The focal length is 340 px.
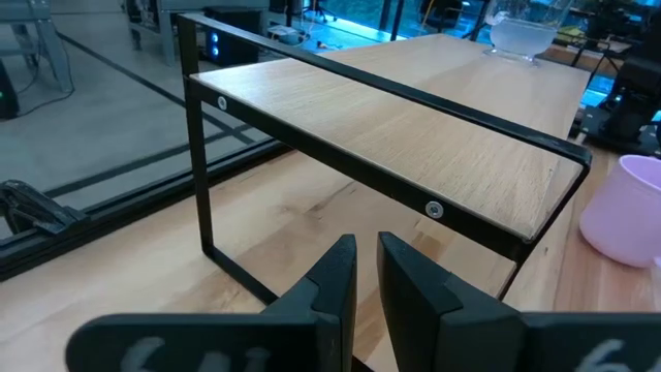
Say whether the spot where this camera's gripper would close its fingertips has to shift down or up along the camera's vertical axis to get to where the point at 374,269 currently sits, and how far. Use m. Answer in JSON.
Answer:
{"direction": "down", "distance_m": 0.051}

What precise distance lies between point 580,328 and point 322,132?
135mm

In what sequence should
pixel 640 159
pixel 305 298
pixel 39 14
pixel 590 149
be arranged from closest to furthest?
pixel 305 298, pixel 640 159, pixel 590 149, pixel 39 14

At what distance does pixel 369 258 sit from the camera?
0.307 meters

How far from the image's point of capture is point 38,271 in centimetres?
24.3

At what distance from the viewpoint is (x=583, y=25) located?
1.845 metres

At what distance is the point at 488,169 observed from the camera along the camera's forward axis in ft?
0.504

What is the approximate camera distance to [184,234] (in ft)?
0.966

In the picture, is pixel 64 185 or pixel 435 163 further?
pixel 64 185

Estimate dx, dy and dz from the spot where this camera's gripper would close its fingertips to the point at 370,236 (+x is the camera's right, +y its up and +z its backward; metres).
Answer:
(0.026, -0.027, -0.222)

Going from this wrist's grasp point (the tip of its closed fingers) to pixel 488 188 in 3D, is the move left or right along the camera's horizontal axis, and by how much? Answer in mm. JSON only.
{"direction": "right", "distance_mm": 55}

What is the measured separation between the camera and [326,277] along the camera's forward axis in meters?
0.073

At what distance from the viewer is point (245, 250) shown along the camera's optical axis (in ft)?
0.956

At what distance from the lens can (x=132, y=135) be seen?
6.286ft

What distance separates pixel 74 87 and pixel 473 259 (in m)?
2.858

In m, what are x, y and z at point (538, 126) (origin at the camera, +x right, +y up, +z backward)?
(0.138, 0.042, -0.223)

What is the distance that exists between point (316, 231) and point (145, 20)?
11.413 feet

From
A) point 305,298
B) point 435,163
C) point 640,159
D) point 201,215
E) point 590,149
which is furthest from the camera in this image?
point 590,149

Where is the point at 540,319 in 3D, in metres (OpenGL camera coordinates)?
(0.022, -0.014, -0.035)

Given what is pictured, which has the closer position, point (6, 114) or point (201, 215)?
point (201, 215)

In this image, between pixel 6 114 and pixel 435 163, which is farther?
pixel 6 114

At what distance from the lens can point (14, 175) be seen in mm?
1495

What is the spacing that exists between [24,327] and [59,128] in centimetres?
215.9

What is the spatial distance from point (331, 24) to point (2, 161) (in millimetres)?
4122

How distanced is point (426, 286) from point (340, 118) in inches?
4.84

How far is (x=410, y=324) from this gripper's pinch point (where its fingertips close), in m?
0.039

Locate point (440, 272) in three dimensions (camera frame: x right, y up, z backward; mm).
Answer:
(24, -19, -76)
